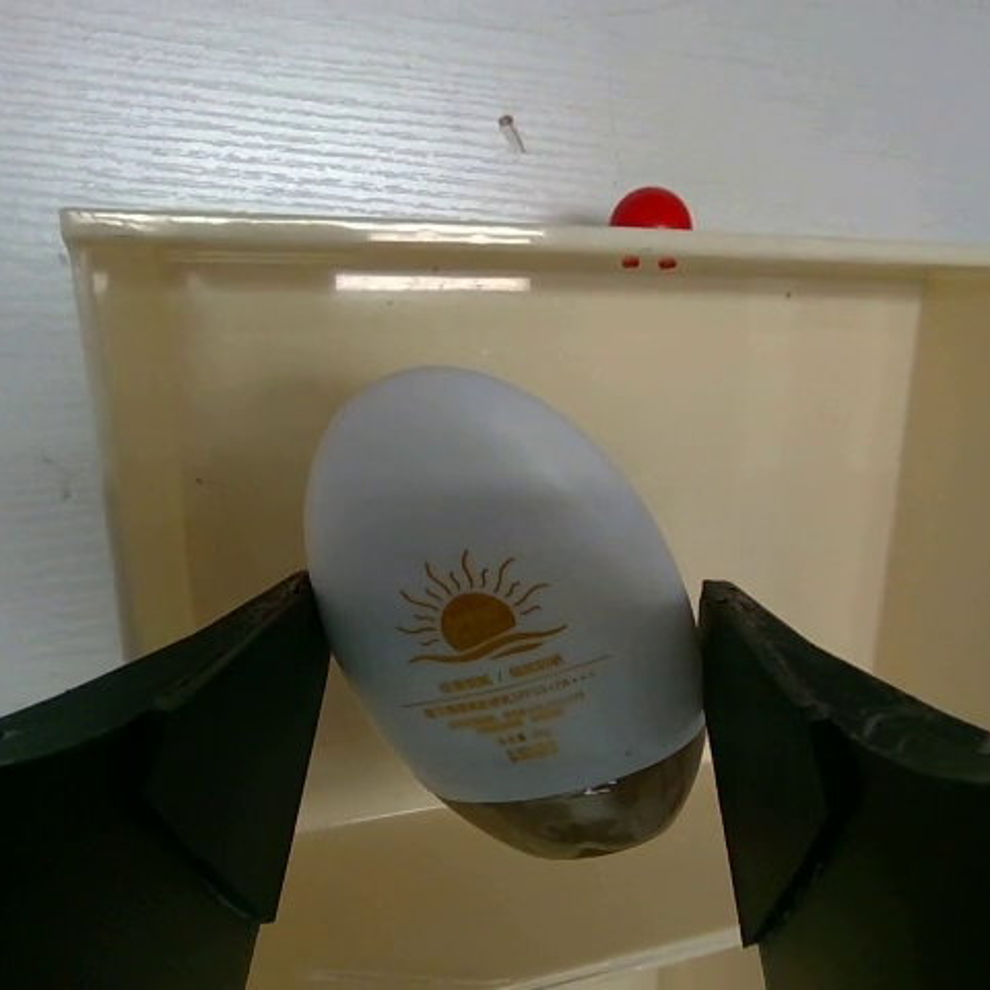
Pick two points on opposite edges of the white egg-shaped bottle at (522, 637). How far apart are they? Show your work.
True span ≈ 8.3 cm
Edges: (378, 384), (639, 841)
Apparent span = √((639 - 378)² + (841 - 384)²) = 526 px
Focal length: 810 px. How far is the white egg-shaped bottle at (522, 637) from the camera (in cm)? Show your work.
Distance = focal length · true span / apparent span = 810 · 8.3 / 526 = 12.8 cm
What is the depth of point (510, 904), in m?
0.207
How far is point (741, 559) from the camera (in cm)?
25.2
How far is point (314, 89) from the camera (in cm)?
18.6
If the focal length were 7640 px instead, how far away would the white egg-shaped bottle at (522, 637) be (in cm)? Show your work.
Distance = focal length · true span / apparent span = 7640 · 8.3 / 526 = 120.6 cm
